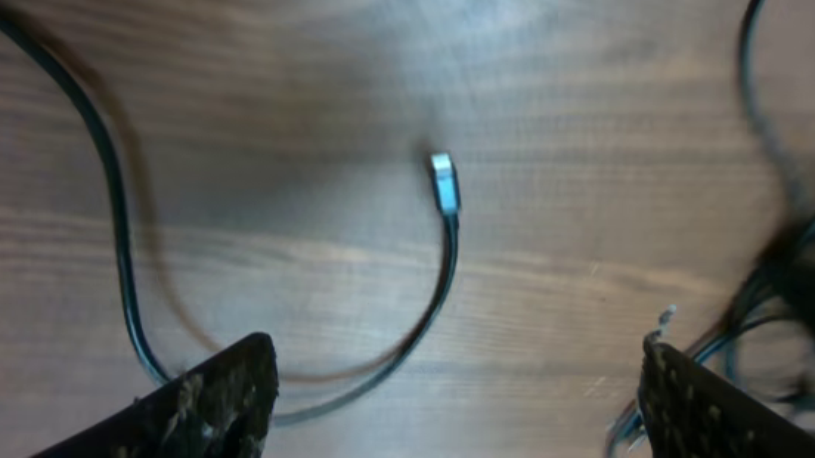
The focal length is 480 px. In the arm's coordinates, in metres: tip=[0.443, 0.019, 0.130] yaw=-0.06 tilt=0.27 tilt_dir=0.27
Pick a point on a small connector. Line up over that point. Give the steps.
Small connector: at (442, 164)
Where the gripper would land: (386, 162)
Error right in the picture ≈ 0.025 m
Error up in the picture ≈ -0.001 m
Picture right, in the arm's axes = (cos(yaw), sin(yaw)) = (cos(-0.06), sin(-0.06)) = (0.998, -0.060)
Picture up, in the arm's axes = (-sin(yaw), cos(yaw)) = (0.060, 0.998)
Move = error right × picture right + error up × picture up = 0.025 × (0.998, -0.060) + (-0.001) × (0.060, 0.998) = (0.025, -0.002) m
Target = tip + move = (0.443, 0.019) + (0.025, -0.002) = (0.468, 0.017) m
Distance to move = √(0.025² + (-0.002)²) = 0.025 m
Lined up to begin with (within 0.02 m)? 0.025 ≥ 0.02, so no
